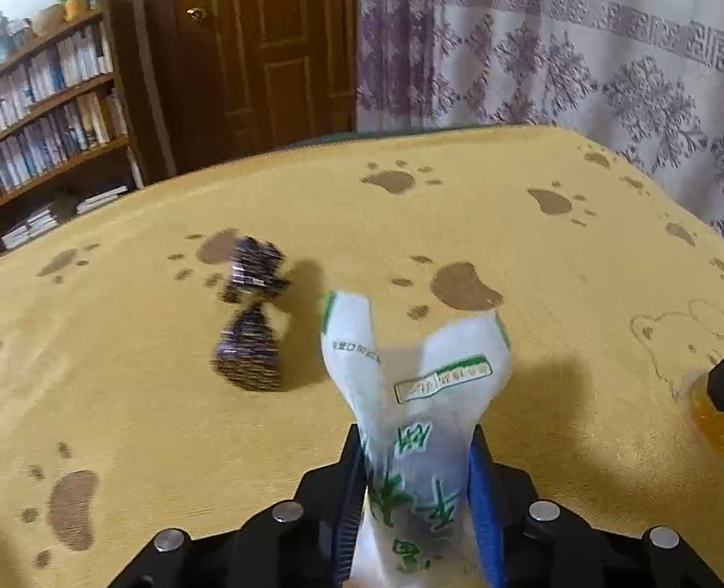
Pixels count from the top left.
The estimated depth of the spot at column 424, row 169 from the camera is 34 cm.
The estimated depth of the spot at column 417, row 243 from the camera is 26 cm.
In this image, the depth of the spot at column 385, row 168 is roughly 34 cm.
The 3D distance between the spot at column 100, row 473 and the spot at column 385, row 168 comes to 31 cm.
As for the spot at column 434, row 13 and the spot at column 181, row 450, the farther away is the spot at column 434, row 13.
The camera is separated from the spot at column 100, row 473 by 15 cm.
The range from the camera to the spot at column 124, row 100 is 109 cm.
